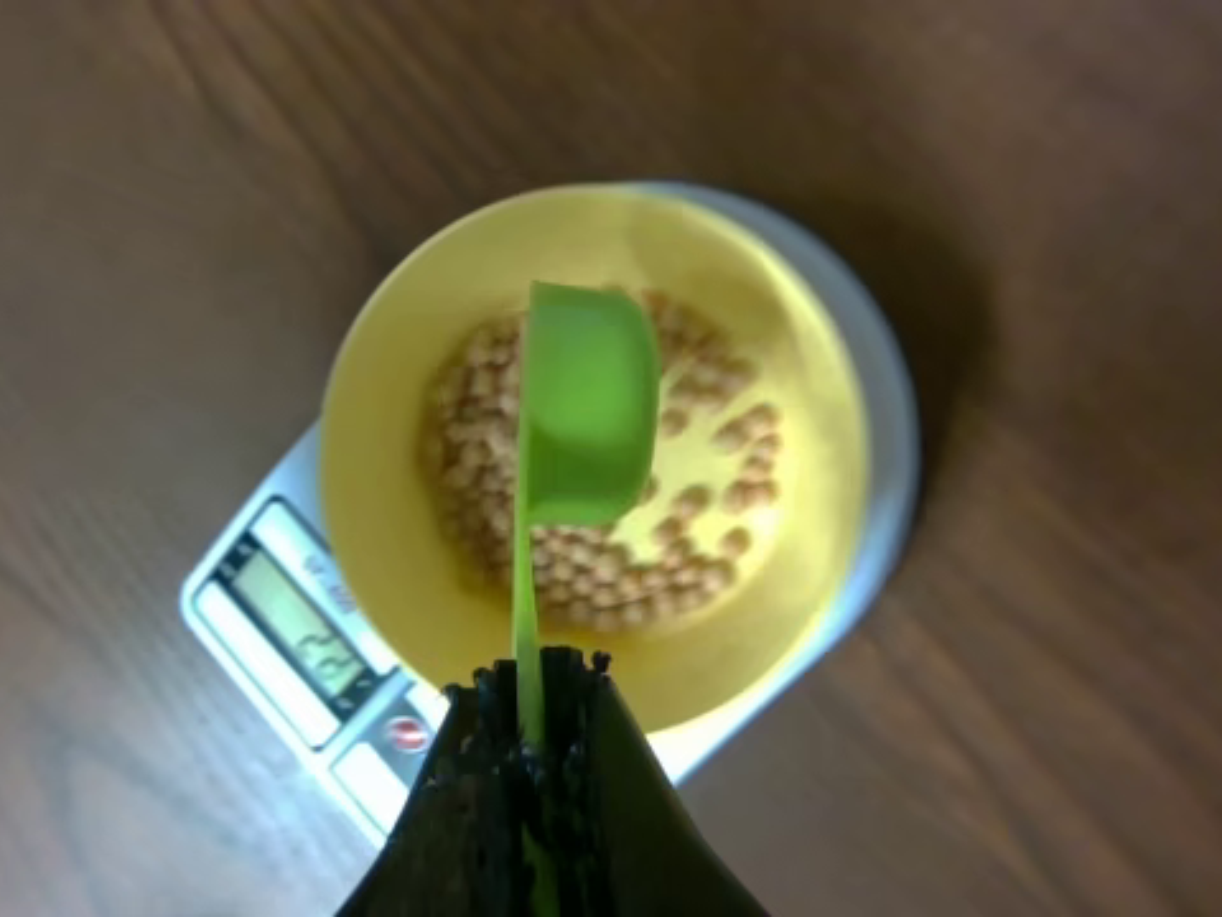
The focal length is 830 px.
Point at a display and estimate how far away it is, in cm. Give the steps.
Location: (329, 663)
Opposite edges: (242, 565), (347, 684)
Size in the image = √((347 - 242)² + (684 - 565)²) = 159 px
Real size ≈ 5.2 cm
Depth = focal length × real size / size in the image = 830 × 5.2 / 159 = 27.1 cm
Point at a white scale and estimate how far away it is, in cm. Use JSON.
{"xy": [268, 607], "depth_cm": 27.1}
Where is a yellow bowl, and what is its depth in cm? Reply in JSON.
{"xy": [589, 233], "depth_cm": 19.1}
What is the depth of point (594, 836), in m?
0.063
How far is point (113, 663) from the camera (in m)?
0.308
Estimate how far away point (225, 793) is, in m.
0.296
